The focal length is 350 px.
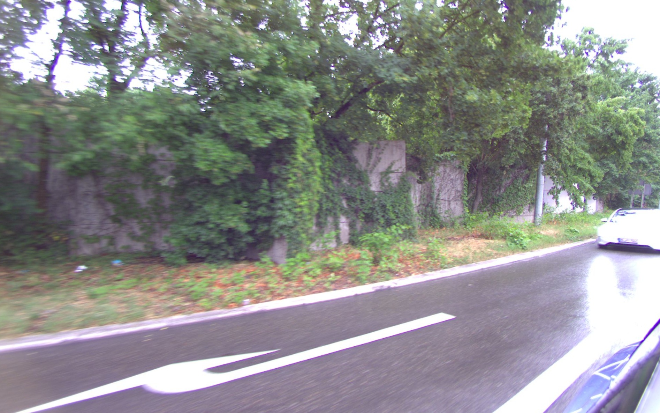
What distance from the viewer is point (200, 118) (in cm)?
629

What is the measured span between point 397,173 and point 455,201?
15.7 ft

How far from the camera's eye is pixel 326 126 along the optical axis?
29.9ft

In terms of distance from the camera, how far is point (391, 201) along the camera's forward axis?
411 inches

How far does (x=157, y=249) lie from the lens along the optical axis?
334 inches

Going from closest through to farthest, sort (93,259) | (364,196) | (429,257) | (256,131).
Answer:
(256,131) < (93,259) < (429,257) < (364,196)

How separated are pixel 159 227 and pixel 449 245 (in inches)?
303

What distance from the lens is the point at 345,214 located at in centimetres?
1069

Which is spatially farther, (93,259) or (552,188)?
(552,188)

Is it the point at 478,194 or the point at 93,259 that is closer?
the point at 93,259

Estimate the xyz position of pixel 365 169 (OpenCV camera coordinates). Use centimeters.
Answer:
(111, -113, 1092)

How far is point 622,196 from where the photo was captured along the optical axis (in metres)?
38.9

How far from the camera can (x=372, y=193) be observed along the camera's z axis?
1056 centimetres

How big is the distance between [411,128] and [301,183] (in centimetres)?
812

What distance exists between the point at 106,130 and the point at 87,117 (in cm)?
213

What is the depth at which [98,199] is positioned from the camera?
25.7 feet

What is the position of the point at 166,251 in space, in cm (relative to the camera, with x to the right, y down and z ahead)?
(-334, 88, 707)

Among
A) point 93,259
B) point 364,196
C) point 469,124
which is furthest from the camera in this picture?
point 364,196

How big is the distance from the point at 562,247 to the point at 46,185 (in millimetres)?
14761

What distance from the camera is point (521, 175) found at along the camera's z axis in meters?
18.0

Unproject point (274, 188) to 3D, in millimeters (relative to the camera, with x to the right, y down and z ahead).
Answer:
(-1118, -356, 7003)

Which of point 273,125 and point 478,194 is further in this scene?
point 478,194

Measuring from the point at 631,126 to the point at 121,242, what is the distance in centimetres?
2757
